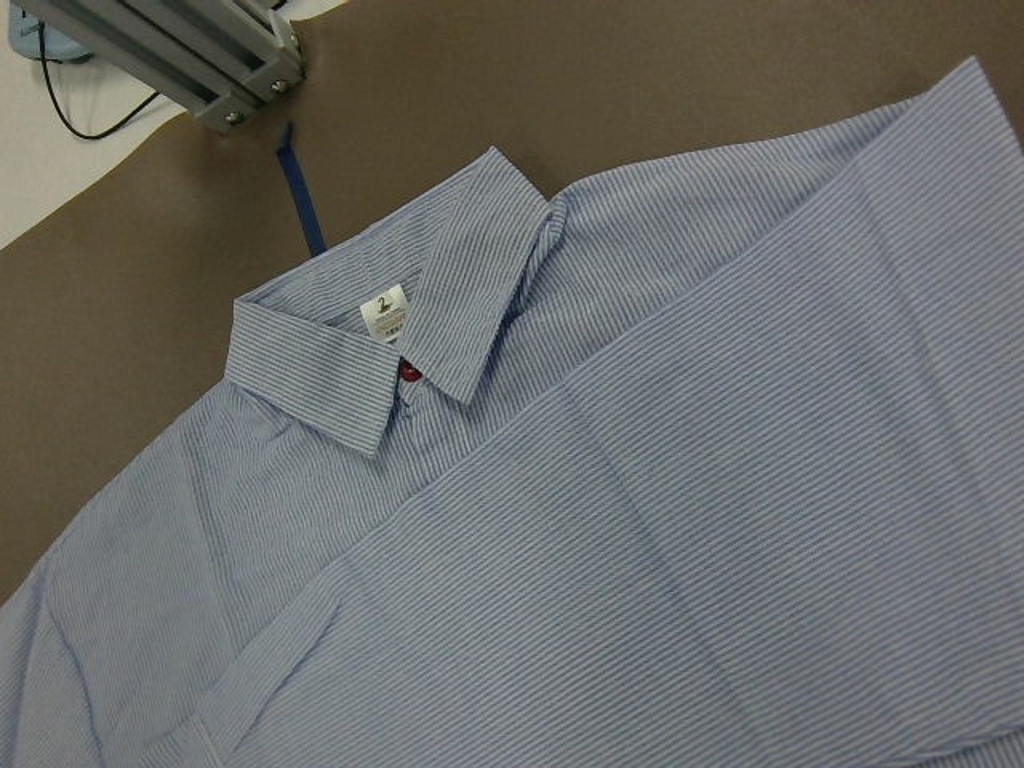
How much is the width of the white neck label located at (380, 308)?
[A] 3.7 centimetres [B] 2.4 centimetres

B

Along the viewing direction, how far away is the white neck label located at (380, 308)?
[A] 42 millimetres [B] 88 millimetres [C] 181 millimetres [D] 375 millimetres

D

